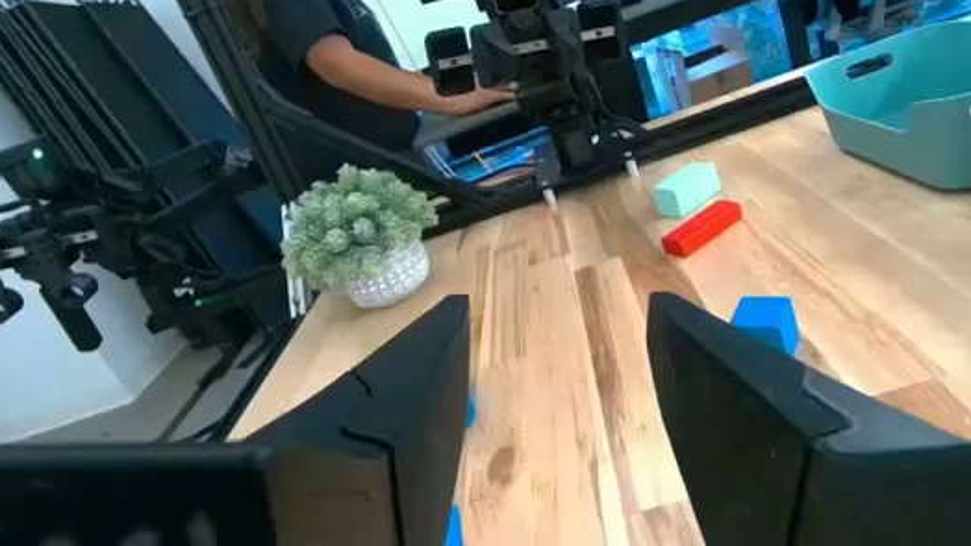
<question>Using a depth slice that isolates whichever of the red bar at (718, 215) and the blue block at (764, 315) is nearer, would the slice exclude the blue block at (764, 315)? Return JSON.</question>
<answer>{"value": "no"}</answer>
<question>Would it be wrong to say the blue block at (764, 315) is in the right half of the picture? Return JSON.</question>
<answer>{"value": "no"}</answer>
<question>To keep the red bar at (718, 215) in the shot while discarding one half, right or left, which half goes? Return JSON.</question>
<answer>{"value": "left"}</answer>
<question>When handing tools across in bottom-to-top image order, which of the blue block at (764, 315) or the red bar at (718, 215) passes over first? Return JSON.</question>
<answer>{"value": "the blue block"}</answer>
<question>Would a line sliding down from the top of the photo reach the red bar at (718, 215) before the blue block at (764, 315)? Return JSON.</question>
<answer>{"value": "yes"}</answer>
<question>Towing the blue block at (764, 315) and the red bar at (718, 215) away from the lens together, is the red bar at (718, 215) the trailing one? Return JSON.</question>
<answer>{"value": "no"}</answer>
